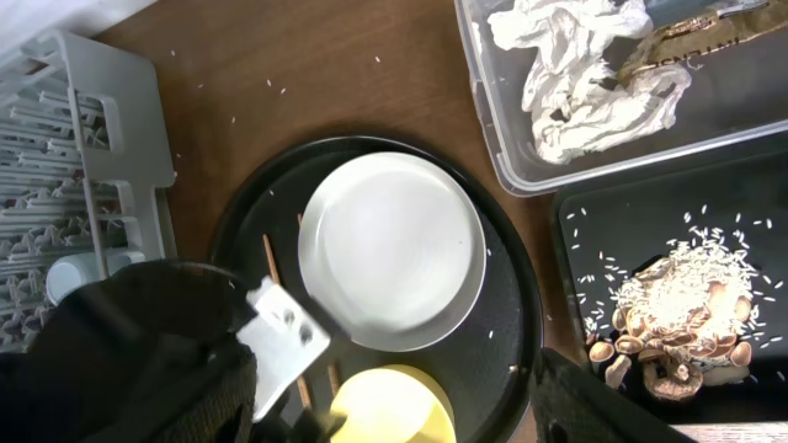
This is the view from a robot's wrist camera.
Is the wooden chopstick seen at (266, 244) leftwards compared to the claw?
yes
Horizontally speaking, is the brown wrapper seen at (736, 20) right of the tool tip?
yes
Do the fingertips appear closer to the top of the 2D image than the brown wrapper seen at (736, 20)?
No.
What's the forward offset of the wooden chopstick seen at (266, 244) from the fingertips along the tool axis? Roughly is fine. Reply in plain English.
The wooden chopstick seen at (266, 244) lies ahead of the gripper tips, along the gripper axis, by 31 cm.
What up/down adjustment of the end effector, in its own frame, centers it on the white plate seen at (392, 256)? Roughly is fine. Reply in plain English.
In the gripper's own frame, the vertical correction needed to align with the white plate seen at (392, 256) is 12 cm down.
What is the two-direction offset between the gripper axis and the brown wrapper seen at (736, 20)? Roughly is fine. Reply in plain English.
To line the gripper up with the brown wrapper seen at (736, 20) in its own frame, it should move 24 cm right and 8 cm up.
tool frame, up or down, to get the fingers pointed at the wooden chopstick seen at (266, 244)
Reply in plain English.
For pointing at the wooden chopstick seen at (266, 244), the required vertical shift in the gripper's own frame is down.
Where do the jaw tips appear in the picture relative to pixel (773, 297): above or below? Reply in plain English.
In the picture, the jaw tips are below pixel (773, 297).
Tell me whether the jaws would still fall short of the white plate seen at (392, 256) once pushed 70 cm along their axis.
no
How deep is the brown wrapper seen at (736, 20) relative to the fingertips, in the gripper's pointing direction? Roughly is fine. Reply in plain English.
The gripper's remaining advance to be level with the brown wrapper seen at (736, 20) is 24 cm.
